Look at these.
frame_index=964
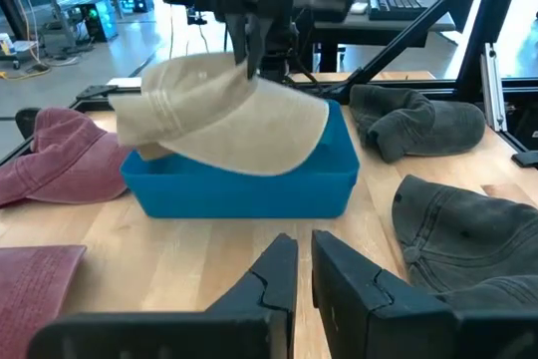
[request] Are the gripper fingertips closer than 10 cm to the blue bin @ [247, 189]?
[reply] No
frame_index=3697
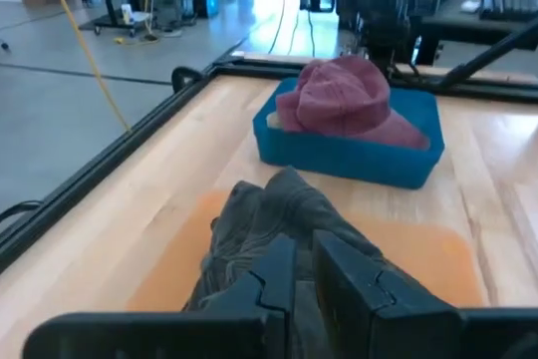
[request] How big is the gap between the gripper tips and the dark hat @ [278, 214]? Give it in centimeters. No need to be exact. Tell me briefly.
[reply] It's 16 cm.
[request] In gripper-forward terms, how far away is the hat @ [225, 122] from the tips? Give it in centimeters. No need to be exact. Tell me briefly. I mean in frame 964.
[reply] That'd be 18 cm.
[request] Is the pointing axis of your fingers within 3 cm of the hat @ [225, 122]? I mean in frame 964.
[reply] No
